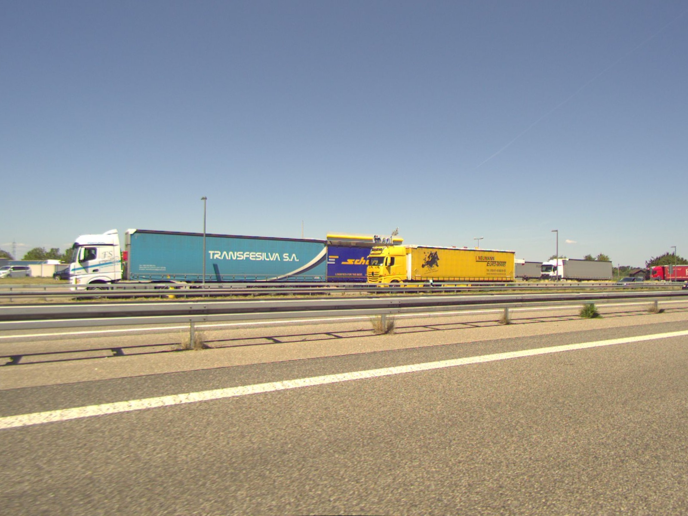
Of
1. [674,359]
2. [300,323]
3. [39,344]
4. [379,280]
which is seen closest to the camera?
[674,359]

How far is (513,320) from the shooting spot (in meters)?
11.1

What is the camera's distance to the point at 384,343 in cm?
755

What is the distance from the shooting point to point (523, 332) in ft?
29.7

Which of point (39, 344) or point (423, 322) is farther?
point (423, 322)

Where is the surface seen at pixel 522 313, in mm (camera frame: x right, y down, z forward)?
(5498, 1641, 13016)

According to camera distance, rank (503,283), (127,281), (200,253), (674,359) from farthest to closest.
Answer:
1. (503,283)
2. (200,253)
3. (127,281)
4. (674,359)

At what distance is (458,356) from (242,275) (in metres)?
24.4

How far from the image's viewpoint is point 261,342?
7.47m

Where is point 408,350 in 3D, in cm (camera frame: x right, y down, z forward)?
(106, 145, 694)

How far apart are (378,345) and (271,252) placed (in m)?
23.8

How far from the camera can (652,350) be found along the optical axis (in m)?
7.42

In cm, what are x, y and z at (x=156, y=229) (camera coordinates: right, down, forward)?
(-1170, -168, 2658)

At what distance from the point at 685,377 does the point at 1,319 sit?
30.5 ft

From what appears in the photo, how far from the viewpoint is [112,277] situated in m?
26.0

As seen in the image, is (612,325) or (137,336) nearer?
(137,336)

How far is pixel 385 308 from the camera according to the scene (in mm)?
8843

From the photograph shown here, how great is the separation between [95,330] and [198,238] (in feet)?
64.3

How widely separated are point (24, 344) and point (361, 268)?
33.6 meters

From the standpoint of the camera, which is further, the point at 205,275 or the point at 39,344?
the point at 205,275

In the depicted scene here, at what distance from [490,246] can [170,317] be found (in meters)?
38.8

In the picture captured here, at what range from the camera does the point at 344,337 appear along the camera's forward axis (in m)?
8.19

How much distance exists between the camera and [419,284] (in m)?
33.0
